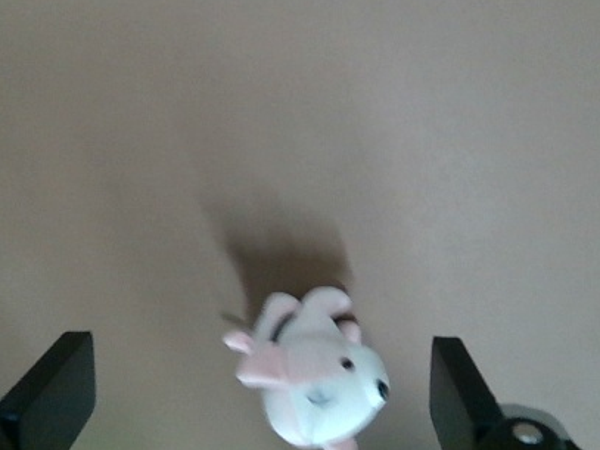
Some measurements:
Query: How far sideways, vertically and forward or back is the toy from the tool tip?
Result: The fingertips will meet the toy after a gripper-frame move of 2.9 cm to the right, 15.7 cm down and 30.2 cm forward.
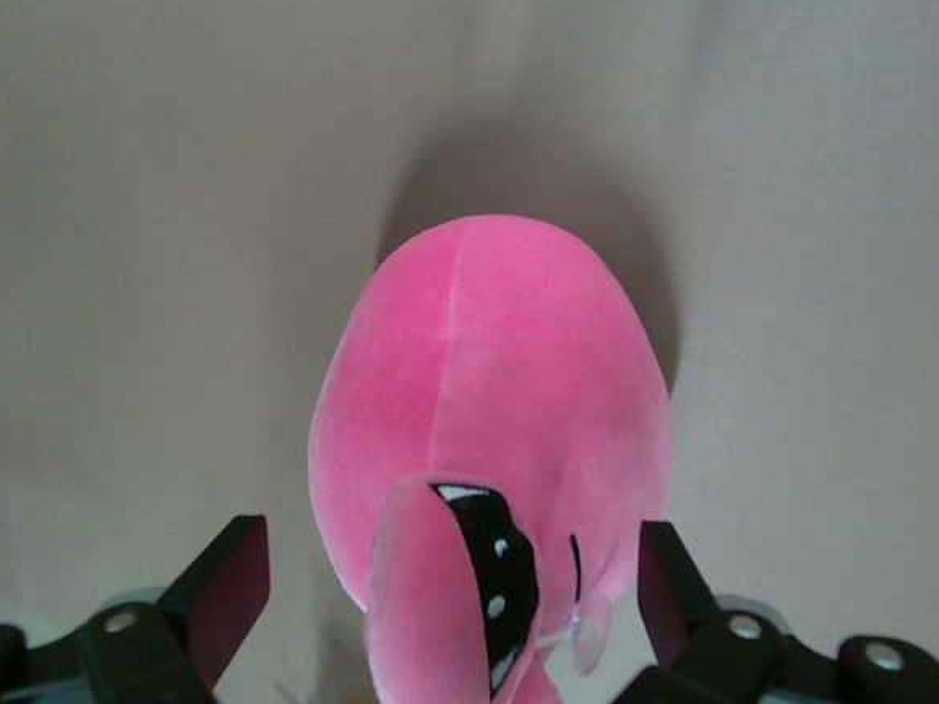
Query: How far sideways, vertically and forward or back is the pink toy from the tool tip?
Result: The fingertips will meet the pink toy after a gripper-frame move of 1.0 cm to the right, 3.5 cm up and 0.0 cm forward.
